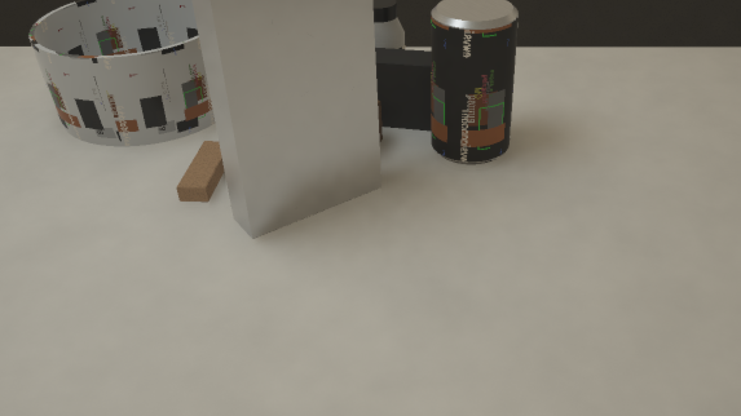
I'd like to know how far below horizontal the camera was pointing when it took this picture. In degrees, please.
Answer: around 35°
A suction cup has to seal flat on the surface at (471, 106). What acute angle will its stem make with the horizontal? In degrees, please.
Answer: around 0°
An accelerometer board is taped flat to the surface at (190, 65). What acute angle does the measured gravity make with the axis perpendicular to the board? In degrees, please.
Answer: around 89°
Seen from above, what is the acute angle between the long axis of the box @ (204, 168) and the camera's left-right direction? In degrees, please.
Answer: around 83°
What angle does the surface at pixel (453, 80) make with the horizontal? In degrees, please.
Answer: around 90°
